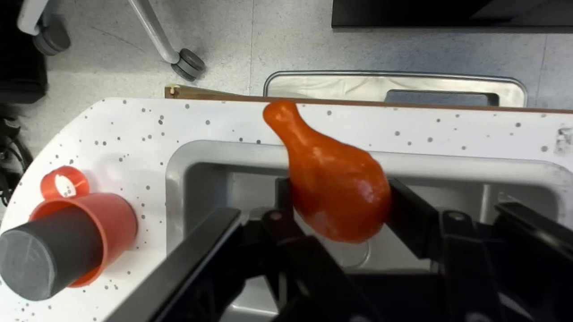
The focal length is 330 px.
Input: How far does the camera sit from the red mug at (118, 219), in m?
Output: Roughly 0.218 m.
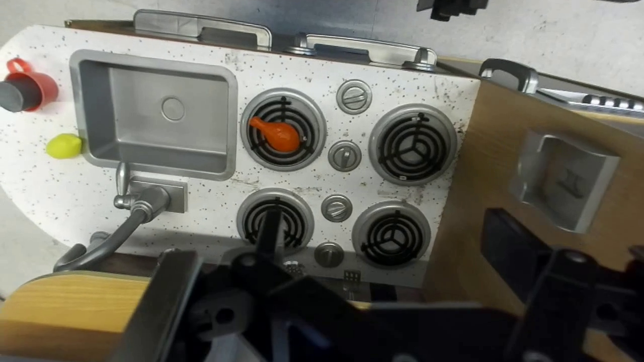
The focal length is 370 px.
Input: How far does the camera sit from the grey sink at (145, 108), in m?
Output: Roughly 0.639 m.
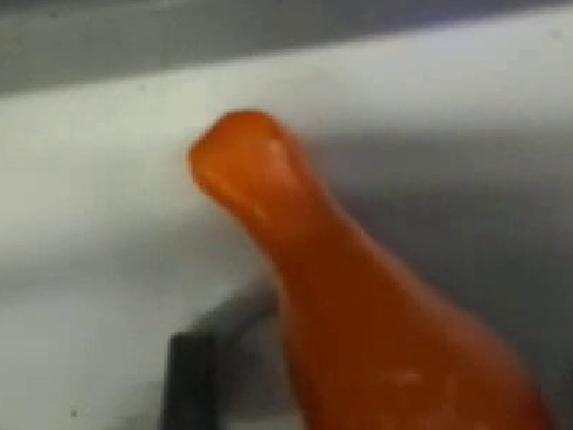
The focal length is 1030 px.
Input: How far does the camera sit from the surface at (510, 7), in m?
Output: Roughly 0.148 m.
